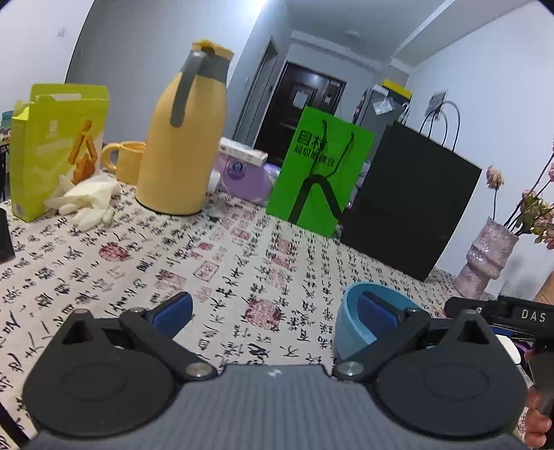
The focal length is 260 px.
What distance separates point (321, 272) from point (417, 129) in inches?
103.90

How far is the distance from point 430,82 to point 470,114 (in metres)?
1.231

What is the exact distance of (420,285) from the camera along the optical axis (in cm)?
58.3

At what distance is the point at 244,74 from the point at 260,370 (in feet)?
11.242

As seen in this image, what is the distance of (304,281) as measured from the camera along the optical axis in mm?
425

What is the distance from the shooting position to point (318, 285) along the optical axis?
0.428m

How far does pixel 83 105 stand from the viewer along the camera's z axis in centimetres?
31.1

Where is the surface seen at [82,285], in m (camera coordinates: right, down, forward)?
(-0.224, 0.063, 0.233)

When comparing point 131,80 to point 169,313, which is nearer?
point 169,313

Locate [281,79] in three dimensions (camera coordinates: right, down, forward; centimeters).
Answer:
(11.7, -297.7, 447.0)

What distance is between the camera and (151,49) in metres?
2.368

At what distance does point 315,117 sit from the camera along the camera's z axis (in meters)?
0.557

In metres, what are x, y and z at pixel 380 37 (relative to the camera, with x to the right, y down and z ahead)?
(1.553, -2.860, 2.793)

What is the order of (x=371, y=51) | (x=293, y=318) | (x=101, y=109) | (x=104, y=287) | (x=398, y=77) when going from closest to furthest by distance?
(x=104, y=287) < (x=293, y=318) < (x=101, y=109) < (x=398, y=77) < (x=371, y=51)

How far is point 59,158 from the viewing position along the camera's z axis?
296mm

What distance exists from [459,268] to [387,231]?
935mm

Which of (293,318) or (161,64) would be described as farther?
(161,64)

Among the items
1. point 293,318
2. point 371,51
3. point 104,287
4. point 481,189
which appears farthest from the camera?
point 371,51

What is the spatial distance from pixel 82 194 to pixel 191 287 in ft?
0.798

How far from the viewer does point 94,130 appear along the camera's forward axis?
1.231 ft

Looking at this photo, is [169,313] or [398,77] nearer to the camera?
[169,313]

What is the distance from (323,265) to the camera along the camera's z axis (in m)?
0.503

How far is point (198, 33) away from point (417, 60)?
293.5cm
